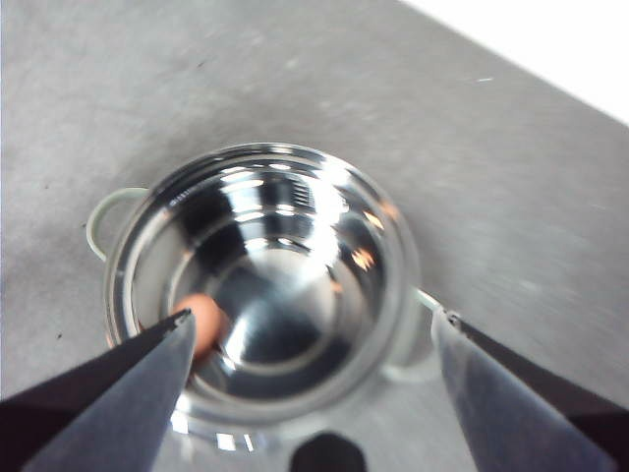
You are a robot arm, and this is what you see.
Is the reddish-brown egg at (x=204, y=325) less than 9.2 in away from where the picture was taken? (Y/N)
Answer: N
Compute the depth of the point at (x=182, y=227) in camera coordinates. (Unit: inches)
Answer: 14.8 in or so.
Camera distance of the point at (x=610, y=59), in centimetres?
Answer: It's 51.8 cm away.
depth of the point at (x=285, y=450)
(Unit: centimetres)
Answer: 40.9 cm.
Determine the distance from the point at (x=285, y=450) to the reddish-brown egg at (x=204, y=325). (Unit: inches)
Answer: About 5.5 in apart.
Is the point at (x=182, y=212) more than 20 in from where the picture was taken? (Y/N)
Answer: N
